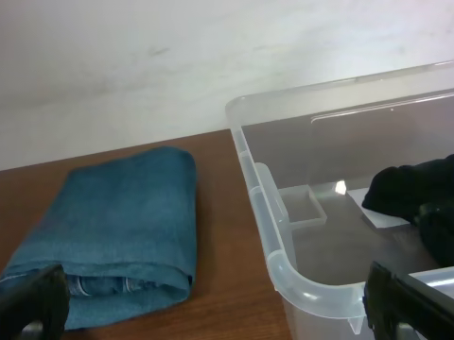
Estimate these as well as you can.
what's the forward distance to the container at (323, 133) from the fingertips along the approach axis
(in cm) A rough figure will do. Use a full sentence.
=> In the gripper's forward direction, the gap from the tips to the container at (323, 133) measures 29cm.
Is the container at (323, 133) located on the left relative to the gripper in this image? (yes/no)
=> No.
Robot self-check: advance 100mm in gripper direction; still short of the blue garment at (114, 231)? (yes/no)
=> Yes.
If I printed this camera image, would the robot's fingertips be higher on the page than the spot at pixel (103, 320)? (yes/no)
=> Yes.
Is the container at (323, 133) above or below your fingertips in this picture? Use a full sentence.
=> The container at (323, 133) appears above the fingertips in the picture.
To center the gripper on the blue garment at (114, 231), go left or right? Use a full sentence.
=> The blue garment at (114, 231) is positioned to the gripper's left.
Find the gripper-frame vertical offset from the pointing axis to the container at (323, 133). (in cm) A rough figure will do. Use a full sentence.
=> For the arm to point straight at the container at (323, 133), its up/down shift in the gripper's own frame is 5cm down.
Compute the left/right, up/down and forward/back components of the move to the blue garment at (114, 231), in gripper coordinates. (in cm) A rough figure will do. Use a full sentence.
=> Using the gripper's own axes, the move from the fingertips to the blue garment at (114, 231) is 11cm to the left, 12cm down and 19cm forward.
